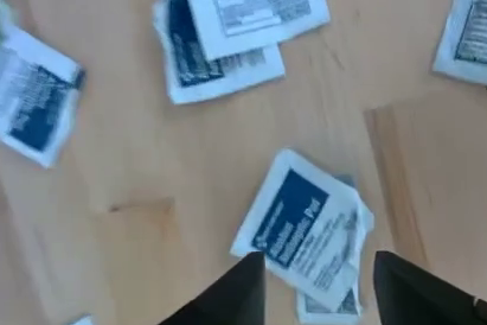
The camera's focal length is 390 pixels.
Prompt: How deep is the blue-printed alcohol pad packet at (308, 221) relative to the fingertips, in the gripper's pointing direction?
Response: Looking down the gripper's axis, the fingertips are behind the blue-printed alcohol pad packet at (308, 221) by 6.0 cm.

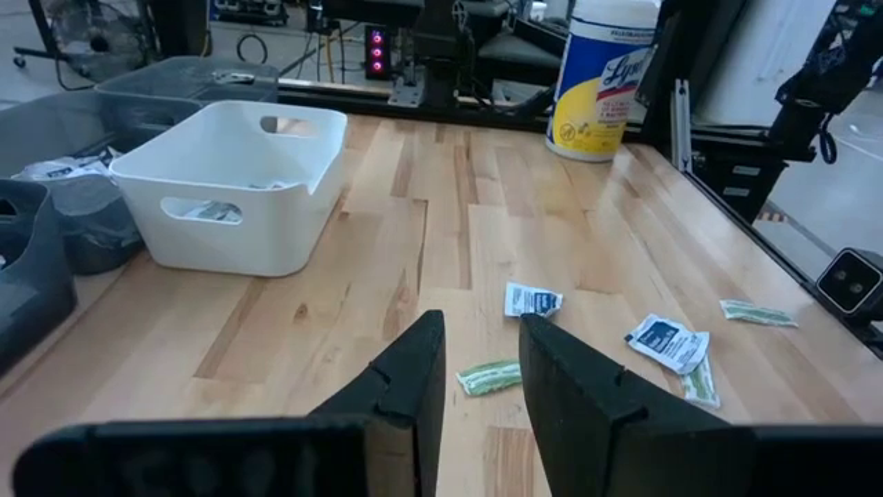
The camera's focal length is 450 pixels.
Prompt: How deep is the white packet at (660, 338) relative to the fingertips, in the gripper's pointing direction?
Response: Looking down the gripper's axis, the fingertips are behind the white packet at (660, 338) by 19.8 cm.

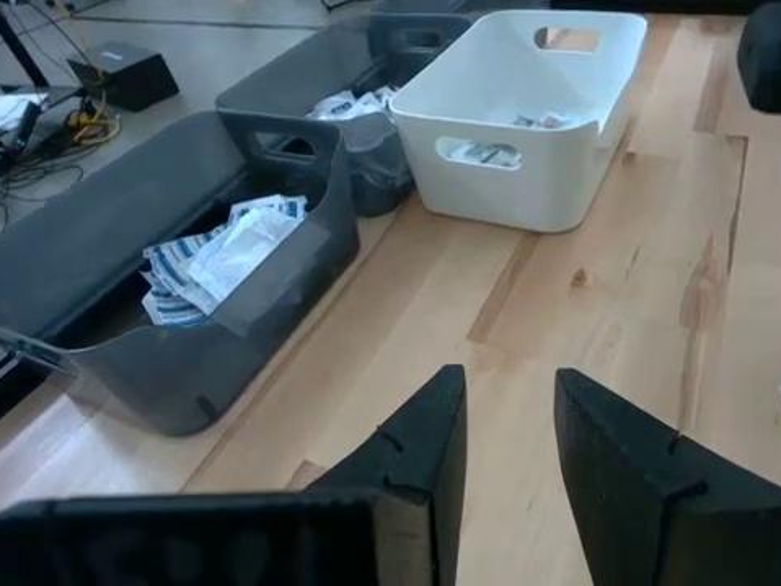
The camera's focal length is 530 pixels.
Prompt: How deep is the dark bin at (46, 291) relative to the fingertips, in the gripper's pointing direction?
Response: Looking down the gripper's axis, the fingertips are behind the dark bin at (46, 291) by 19.3 cm.

